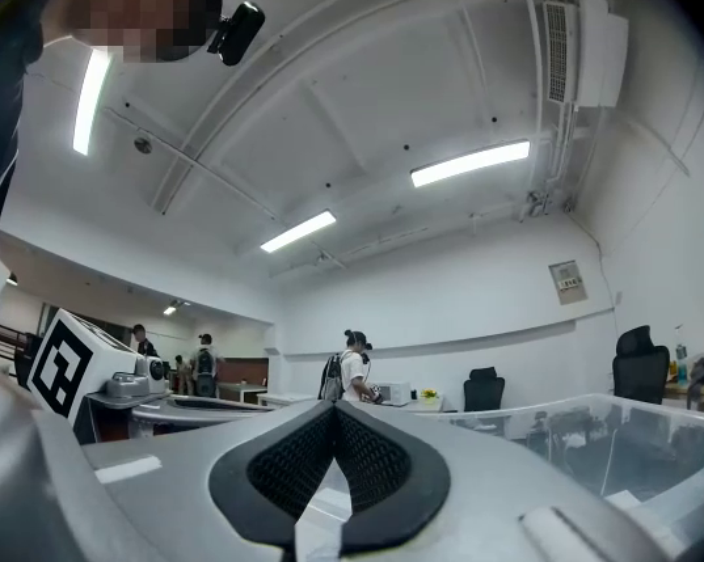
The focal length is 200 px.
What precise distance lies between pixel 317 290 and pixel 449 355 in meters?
2.598

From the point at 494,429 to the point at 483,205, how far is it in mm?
2868

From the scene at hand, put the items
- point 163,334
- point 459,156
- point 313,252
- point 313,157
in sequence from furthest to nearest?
point 163,334
point 313,252
point 313,157
point 459,156

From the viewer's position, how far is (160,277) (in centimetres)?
216.4

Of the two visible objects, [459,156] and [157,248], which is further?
[157,248]

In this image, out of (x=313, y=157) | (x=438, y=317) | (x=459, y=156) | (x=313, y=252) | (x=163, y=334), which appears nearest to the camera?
(x=459, y=156)

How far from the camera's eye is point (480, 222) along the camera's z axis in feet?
9.059

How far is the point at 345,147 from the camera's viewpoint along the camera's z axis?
6.839 feet

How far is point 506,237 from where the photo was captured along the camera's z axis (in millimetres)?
2537

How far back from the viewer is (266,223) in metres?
3.033

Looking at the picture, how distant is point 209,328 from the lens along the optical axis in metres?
5.769

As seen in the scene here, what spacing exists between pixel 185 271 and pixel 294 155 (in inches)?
93.97

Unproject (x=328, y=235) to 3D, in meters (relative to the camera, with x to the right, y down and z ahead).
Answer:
(-0.392, -0.780, 3.312)

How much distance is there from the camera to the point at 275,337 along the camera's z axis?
3.779m

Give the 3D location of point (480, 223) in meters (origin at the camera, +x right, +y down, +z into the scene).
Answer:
(1.979, -0.914, 2.782)

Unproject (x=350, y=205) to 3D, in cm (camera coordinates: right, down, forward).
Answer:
(-0.9, -99.7, 253.8)

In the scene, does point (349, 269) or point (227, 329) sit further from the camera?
point (227, 329)

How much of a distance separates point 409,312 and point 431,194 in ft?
5.639

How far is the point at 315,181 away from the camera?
247.6cm

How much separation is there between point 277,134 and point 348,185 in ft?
3.449

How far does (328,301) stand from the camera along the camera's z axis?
12.066 feet

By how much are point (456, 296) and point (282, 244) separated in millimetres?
2533

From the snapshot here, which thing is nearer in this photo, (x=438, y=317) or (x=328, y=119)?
(x=328, y=119)
